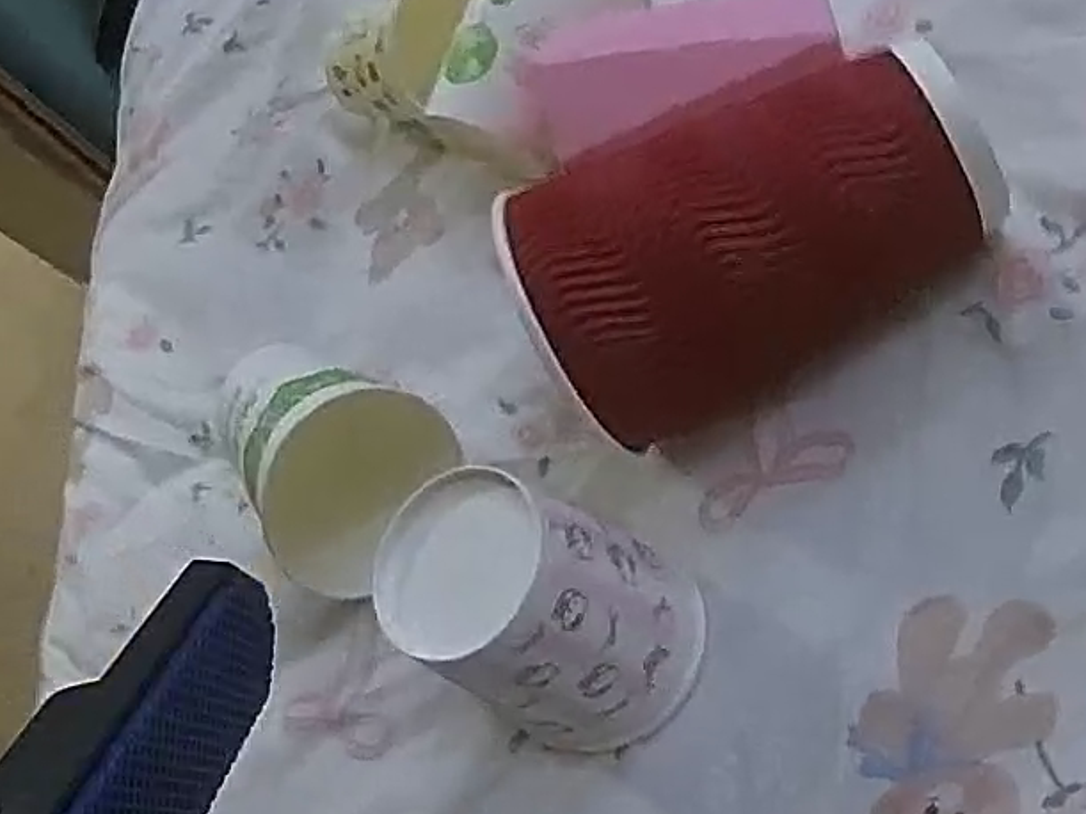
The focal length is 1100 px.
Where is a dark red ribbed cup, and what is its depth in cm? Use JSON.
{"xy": [711, 251], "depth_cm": 28.2}
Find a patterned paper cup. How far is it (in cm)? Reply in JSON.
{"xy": [562, 621], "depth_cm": 25.5}
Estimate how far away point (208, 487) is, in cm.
42.2
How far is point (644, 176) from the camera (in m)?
0.293
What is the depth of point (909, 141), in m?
0.281
